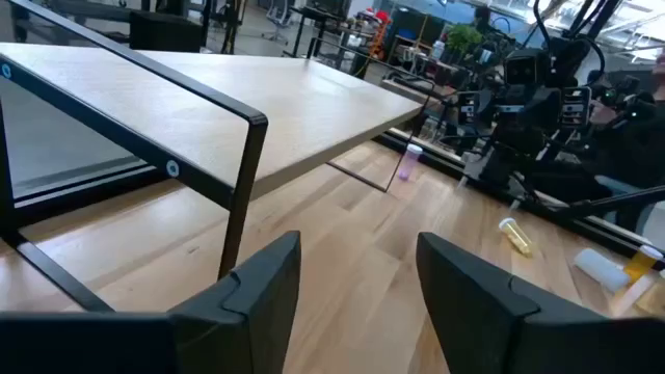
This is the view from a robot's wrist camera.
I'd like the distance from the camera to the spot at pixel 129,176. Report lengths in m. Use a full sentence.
The camera sees the spot at pixel 129,176 at a depth of 0.349m.
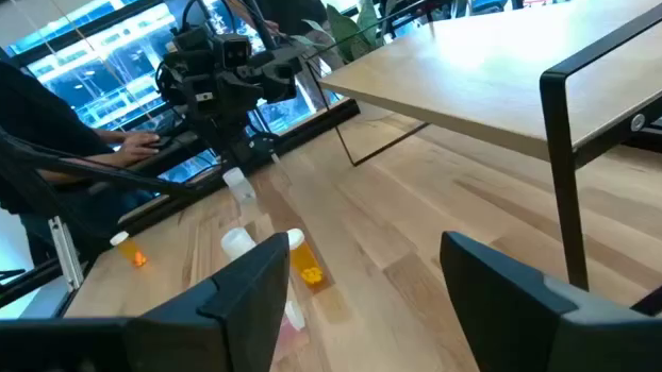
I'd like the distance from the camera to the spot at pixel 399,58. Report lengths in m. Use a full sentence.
The camera sees the spot at pixel 399,58 at a depth of 0.399m.
